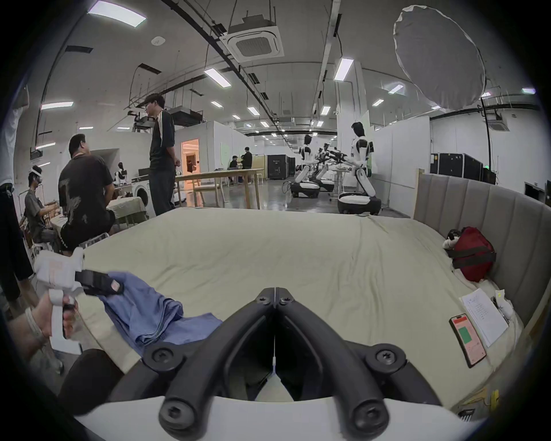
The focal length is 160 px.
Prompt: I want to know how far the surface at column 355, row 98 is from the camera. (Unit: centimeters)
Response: About 431 cm.

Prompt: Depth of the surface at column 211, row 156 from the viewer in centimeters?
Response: About 656 cm.

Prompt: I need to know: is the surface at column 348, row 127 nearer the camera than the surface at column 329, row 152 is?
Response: No.

